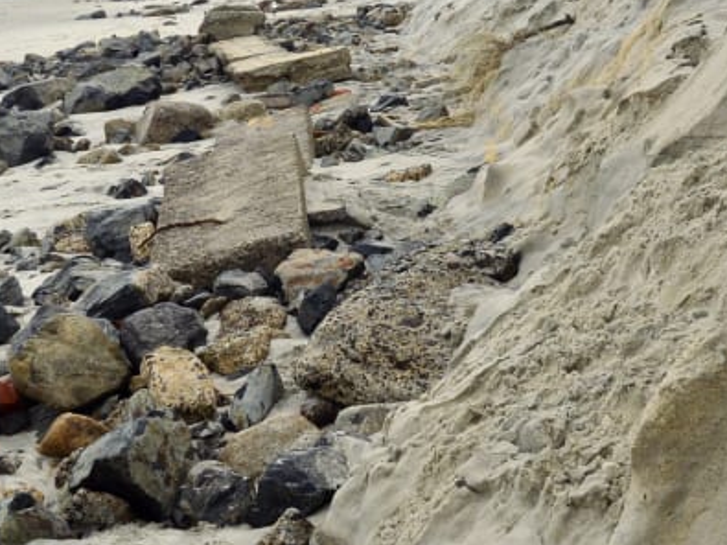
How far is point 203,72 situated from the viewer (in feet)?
42.8

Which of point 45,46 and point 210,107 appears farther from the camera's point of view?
point 45,46

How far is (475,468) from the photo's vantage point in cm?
290

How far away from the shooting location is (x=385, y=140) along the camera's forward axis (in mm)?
8725

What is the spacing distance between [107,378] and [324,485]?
57.2 inches

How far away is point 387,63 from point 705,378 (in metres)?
10.8

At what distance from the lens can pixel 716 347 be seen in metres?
2.43

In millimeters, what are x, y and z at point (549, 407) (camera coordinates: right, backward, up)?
(445, -2955, -331)

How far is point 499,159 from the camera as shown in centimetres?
681

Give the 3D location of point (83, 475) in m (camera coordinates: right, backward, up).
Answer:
(-0.94, -3.82, -0.69)

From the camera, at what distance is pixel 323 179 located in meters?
7.04

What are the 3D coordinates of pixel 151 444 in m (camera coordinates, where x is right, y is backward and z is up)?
(-0.71, -3.84, -0.58)

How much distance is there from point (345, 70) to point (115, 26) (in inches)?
422

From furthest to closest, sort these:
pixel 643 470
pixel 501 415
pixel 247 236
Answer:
pixel 247 236
pixel 501 415
pixel 643 470

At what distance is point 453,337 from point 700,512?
2.23 metres

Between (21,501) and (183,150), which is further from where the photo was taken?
(183,150)

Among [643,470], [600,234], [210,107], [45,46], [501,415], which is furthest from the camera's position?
[45,46]

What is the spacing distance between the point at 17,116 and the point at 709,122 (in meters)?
7.60

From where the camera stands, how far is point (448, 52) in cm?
1246

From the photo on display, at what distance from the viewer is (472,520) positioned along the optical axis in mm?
2796

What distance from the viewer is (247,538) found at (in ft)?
11.6

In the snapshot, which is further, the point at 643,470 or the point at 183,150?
the point at 183,150

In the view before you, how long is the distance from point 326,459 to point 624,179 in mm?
1773
